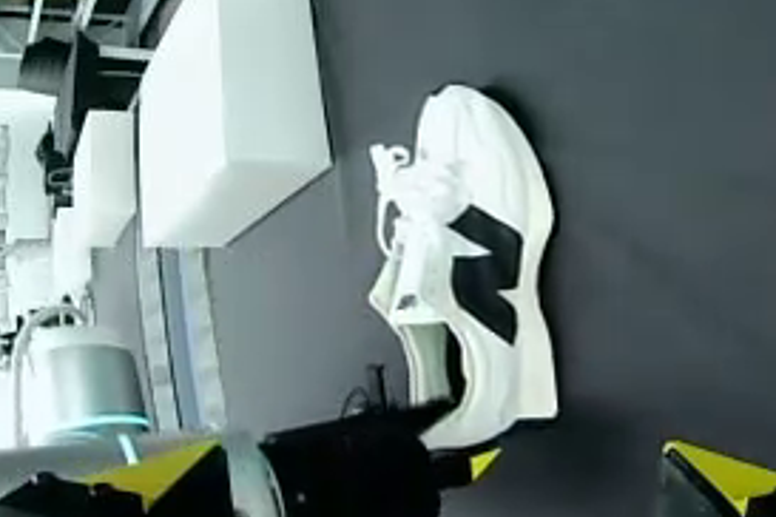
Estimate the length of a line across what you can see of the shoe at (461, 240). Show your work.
Actual span ≈ 28.1 cm
Endpoints: (459, 86), (465, 444)
Apparent span = √((465 - 459)² + (444 - 86)²) = 358 px
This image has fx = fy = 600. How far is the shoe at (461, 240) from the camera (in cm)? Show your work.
Depth = focal length · actual span / apparent span = 600 · 28.1 / 358 = 47.1 cm
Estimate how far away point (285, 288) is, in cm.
80.1
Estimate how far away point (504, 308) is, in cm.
44.0
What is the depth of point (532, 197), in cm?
45.4
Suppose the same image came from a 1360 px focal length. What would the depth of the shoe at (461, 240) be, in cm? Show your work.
Depth = focal length · actual span / apparent span = 1360 · 28.1 / 358 = 106.7 cm
